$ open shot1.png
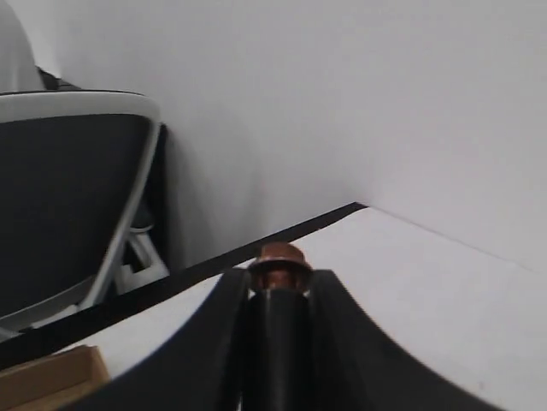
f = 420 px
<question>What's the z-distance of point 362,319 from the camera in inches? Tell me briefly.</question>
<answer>Approximately 3.5 in.</answer>
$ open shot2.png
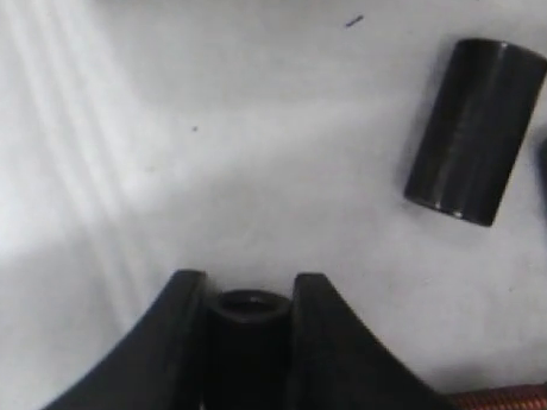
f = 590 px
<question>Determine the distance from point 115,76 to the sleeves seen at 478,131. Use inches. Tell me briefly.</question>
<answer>Roughly 2.8 in in a straight line.</answer>
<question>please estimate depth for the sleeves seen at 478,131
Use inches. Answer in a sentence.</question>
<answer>It's roughly 4.4 in from the lens.</answer>
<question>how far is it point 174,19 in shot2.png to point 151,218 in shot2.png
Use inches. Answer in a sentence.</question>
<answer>The distance is about 1.6 in.</answer>
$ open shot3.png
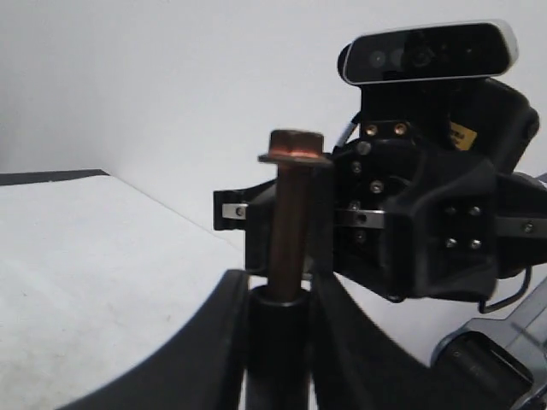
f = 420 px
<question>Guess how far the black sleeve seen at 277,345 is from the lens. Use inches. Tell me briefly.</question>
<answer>4.1 in.</answer>
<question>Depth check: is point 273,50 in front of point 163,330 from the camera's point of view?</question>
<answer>no</answer>
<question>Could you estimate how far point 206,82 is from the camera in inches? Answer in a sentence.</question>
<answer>The depth is 28.9 in.</answer>
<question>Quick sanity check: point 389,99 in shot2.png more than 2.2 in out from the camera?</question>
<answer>yes</answer>
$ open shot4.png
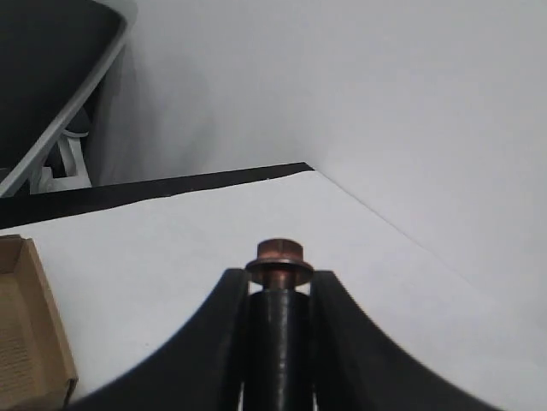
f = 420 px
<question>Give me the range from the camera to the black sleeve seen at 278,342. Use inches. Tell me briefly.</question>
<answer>4.1 in, roughly.</answer>
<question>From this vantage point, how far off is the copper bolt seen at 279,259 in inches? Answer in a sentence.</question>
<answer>I'd say 4.4 in.</answer>
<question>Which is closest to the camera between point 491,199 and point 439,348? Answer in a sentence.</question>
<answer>Point 439,348 is nearer.</answer>
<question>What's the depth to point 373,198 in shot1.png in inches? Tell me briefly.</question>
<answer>Looks like 32.0 in.</answer>
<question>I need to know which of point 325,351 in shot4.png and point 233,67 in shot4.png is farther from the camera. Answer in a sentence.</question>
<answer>Point 233,67 in shot4.png is further away.</answer>
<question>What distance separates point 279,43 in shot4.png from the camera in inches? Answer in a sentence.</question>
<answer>Point 279,43 in shot4.png sits about 32.7 in away.</answer>
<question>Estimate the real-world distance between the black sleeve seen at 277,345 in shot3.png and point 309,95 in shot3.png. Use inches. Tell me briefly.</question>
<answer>About 23.8 in, straight-line.</answer>
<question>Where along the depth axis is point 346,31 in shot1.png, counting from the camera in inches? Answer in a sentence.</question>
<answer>The depth is 28.4 in.</answer>
